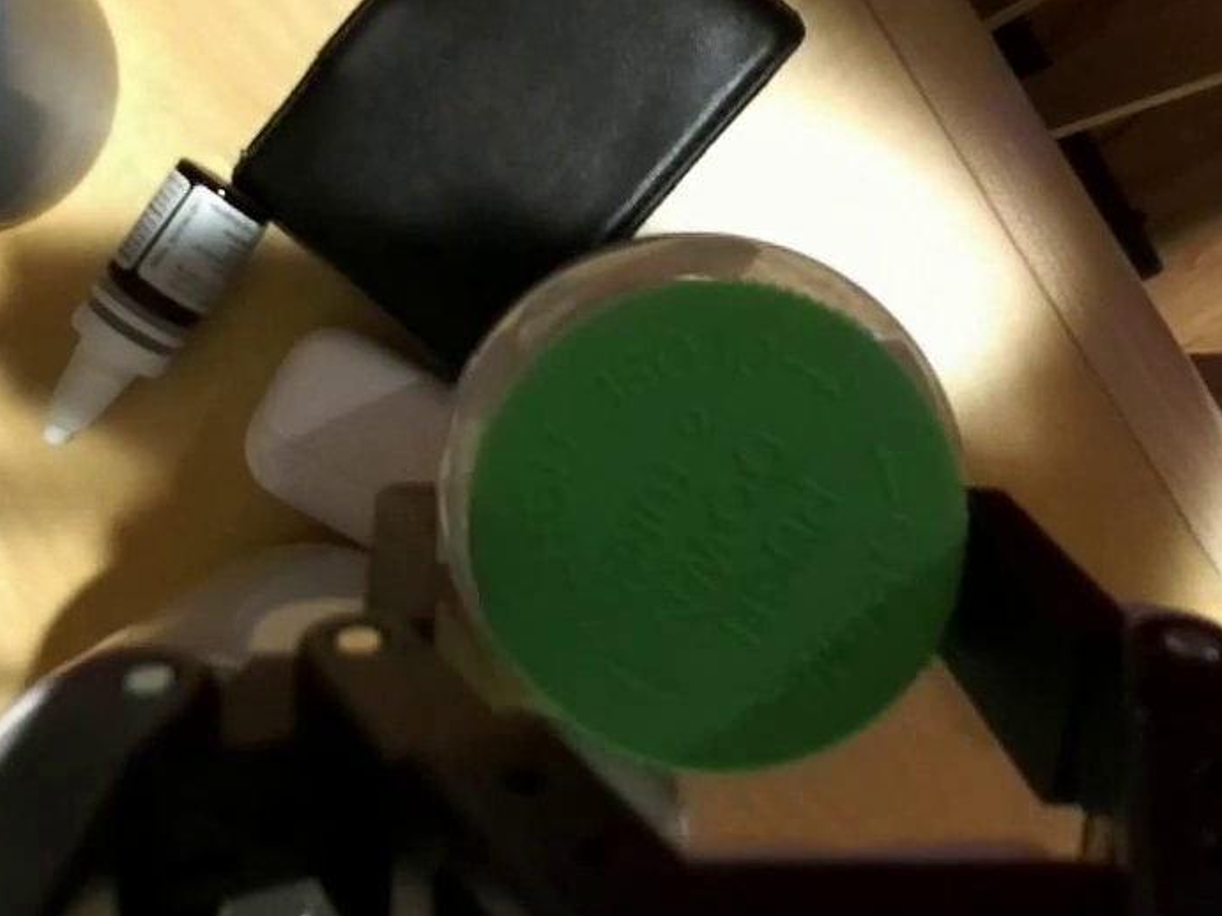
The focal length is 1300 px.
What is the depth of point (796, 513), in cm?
15.6
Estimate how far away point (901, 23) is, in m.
0.307
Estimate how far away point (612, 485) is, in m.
0.158
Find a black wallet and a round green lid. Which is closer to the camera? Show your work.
Black wallet: pixel (501, 114), depth ≈ 29.0 cm
Round green lid: pixel (713, 485), depth ≈ 15.7 cm
Compare the depths: 15.7 < 29.0
Closer to the camera: round green lid
